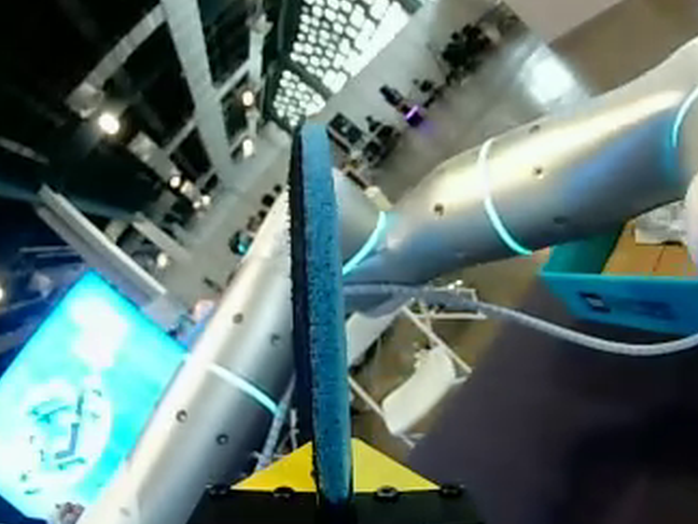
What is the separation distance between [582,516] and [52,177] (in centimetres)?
779.9

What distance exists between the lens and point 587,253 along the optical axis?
0.840 meters

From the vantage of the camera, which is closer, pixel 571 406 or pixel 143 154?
pixel 571 406

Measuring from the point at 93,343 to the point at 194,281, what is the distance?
572.6 centimetres

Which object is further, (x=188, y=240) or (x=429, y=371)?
(x=188, y=240)

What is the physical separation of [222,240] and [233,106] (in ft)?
8.045

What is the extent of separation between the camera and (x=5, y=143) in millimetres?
4718

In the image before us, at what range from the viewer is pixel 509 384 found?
87.9 centimetres

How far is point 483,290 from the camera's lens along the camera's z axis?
2.991m

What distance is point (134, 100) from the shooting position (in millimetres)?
6171

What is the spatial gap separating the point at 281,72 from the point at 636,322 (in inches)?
308.76

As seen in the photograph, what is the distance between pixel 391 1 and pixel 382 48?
2.765ft

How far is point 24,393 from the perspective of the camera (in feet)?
4.737

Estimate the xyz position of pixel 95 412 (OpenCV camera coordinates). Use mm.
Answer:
(-1027, 608, 1563)

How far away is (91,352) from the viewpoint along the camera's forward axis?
163.2 cm

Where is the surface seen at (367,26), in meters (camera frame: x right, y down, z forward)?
(0.323, -3.932, 6.875)

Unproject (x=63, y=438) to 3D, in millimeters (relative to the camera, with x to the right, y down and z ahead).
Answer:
(-1149, 706, 1464)

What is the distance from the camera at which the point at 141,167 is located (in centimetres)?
734.1

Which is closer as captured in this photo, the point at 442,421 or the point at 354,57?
the point at 442,421

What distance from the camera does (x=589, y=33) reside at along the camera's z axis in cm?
430.7

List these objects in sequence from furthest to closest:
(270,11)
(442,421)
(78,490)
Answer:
1. (270,11)
2. (78,490)
3. (442,421)

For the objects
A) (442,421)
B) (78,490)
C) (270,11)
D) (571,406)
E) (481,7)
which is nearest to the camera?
(571,406)

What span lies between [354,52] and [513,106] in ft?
11.194
